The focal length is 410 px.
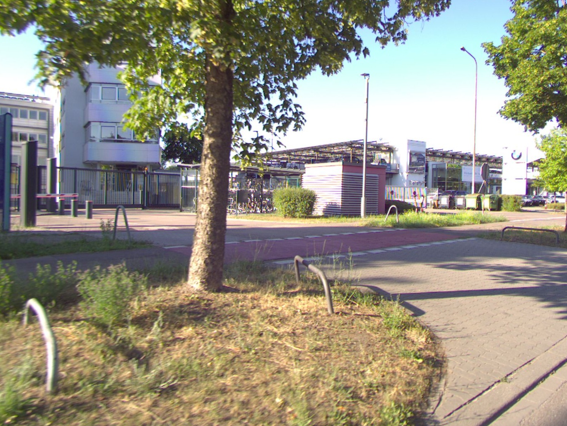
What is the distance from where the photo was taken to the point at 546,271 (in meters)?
7.73

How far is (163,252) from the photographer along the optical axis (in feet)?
21.0

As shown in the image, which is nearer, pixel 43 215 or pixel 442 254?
pixel 442 254

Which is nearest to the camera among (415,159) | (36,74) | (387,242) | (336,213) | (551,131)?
(36,74)

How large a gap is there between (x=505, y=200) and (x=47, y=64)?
38764mm

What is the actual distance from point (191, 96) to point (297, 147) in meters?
65.4

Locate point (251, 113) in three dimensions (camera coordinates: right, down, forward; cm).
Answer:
(-42, -126, 533)

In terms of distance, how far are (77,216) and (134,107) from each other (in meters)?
15.1

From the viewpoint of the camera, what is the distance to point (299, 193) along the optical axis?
20.9m

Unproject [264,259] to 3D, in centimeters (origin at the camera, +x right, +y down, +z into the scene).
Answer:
(-36, 84, 782)

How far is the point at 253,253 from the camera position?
836 cm

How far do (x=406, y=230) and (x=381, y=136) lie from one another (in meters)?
55.3

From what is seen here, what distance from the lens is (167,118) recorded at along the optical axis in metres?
6.16

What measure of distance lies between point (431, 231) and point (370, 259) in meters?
6.34

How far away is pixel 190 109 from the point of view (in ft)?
16.4

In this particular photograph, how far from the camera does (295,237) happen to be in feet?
36.9

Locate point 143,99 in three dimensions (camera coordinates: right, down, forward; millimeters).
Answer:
(-1885, -1465, 5515)

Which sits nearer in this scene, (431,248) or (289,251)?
(289,251)

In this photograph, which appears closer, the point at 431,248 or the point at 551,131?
the point at 431,248

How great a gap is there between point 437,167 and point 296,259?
2493 inches

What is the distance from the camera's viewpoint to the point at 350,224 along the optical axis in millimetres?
15997

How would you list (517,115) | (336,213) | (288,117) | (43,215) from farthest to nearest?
(336,213)
(43,215)
(517,115)
(288,117)

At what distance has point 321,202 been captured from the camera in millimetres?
24236
